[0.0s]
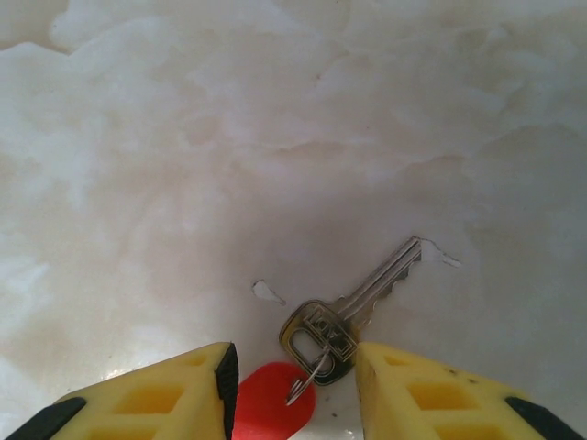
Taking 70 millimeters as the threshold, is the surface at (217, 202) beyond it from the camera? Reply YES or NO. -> YES.
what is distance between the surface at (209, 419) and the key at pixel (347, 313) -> 53 millimeters.
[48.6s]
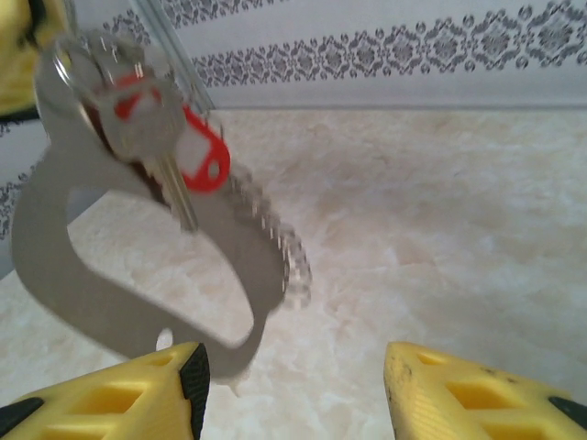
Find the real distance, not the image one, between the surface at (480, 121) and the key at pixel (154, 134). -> 450 millimeters.
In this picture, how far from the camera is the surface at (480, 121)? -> 448 millimeters.
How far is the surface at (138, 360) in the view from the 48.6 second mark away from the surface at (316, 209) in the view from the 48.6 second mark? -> 369 millimeters.
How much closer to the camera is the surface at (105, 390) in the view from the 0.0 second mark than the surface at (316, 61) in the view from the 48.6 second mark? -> 541 millimeters.
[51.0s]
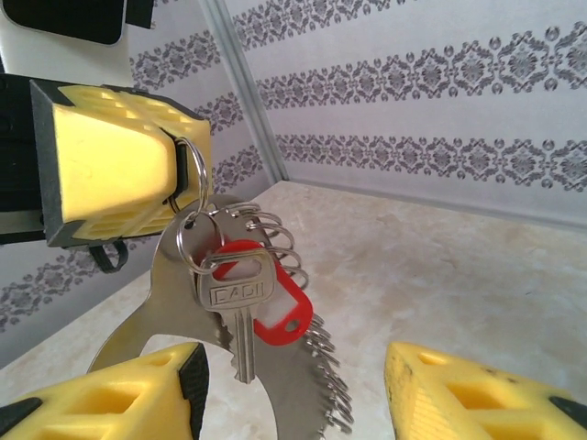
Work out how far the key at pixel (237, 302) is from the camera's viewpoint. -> 109 millimeters.
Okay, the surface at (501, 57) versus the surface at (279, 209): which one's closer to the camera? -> The surface at (501, 57).
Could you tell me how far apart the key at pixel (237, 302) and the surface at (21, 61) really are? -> 136 millimeters.
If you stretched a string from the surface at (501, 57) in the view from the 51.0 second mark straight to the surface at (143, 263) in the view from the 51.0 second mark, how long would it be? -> 728 millimeters.
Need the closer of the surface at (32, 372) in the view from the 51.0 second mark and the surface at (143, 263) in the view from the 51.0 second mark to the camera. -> The surface at (32, 372) in the view from the 51.0 second mark.
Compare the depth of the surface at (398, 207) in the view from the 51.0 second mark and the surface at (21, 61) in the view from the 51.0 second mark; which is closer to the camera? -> The surface at (21, 61) in the view from the 51.0 second mark.
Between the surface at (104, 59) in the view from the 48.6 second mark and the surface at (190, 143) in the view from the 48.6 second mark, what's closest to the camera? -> The surface at (104, 59) in the view from the 48.6 second mark.
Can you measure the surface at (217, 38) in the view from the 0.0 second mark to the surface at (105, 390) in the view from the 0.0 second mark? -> 106 millimeters.
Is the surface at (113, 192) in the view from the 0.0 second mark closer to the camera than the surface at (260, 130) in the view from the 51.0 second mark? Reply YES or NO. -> YES.
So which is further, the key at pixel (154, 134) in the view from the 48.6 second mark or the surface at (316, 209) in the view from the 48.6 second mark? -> The surface at (316, 209) in the view from the 48.6 second mark.
